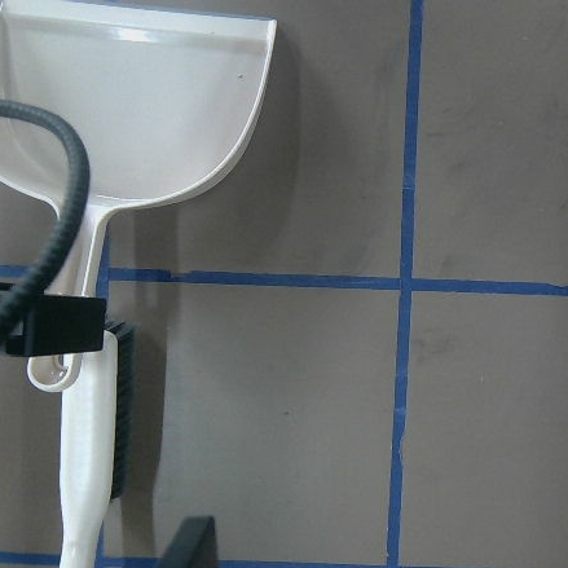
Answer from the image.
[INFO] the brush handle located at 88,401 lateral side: left
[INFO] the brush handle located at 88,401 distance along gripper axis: 11 in
